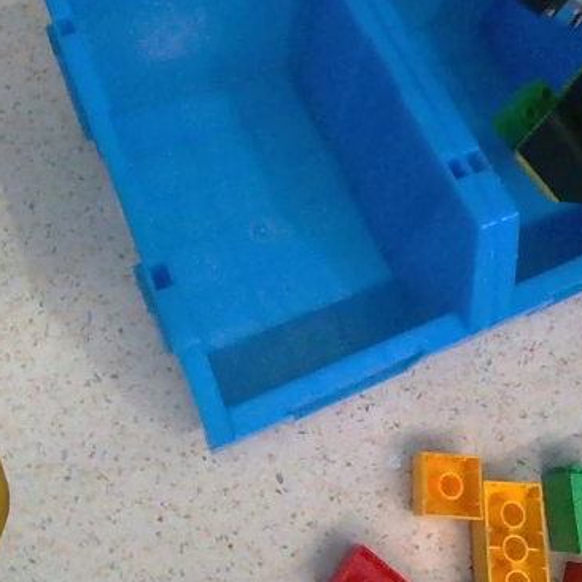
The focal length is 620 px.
### If the gripper needs to reach the orange-yellow plastic brick near (511, 538), does it go left or right from the camera's viewpoint?
Right

### To fix the centring error on the orange-yellow plastic brick near (511, 538), should the camera be rotated right or left?
Right

